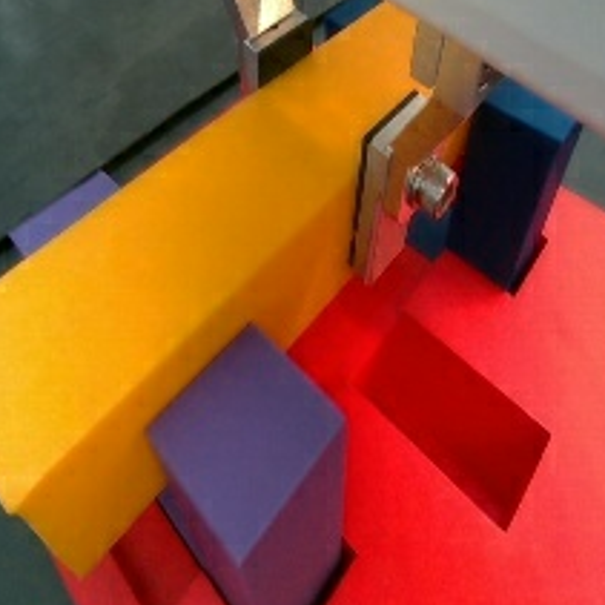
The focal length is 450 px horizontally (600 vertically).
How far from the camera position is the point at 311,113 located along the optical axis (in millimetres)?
124

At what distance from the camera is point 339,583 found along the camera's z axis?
0.131 meters

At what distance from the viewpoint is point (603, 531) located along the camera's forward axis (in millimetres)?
137

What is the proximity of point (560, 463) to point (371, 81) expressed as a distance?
11.0 cm

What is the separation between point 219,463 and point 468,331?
12.0cm

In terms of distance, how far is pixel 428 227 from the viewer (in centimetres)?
20.9

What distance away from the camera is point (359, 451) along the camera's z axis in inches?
5.94

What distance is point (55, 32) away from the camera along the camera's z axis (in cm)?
29.2

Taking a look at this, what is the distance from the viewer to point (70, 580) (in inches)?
5.10

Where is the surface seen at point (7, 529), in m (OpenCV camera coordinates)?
(-0.129, 0.074, 0.193)

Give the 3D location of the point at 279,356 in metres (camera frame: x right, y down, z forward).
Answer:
(-0.005, 0.009, 0.099)

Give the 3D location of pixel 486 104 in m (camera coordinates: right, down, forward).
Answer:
(0.063, -0.051, 0.153)

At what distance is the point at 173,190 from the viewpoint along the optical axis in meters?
0.108

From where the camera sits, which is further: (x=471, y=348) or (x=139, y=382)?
(x=471, y=348)

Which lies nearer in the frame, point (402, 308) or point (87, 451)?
point (87, 451)

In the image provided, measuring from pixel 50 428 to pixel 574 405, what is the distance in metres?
0.161

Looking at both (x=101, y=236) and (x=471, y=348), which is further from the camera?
(x=471, y=348)

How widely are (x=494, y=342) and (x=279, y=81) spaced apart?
10.8cm

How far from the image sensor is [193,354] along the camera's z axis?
0.305 feet

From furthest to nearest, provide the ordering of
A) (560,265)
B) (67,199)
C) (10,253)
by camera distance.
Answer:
(10,253) → (560,265) → (67,199)

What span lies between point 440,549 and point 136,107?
0.294 m

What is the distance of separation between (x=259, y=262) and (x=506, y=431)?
117 mm

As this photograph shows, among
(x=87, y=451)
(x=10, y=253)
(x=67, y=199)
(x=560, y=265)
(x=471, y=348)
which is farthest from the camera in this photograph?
(x=10, y=253)
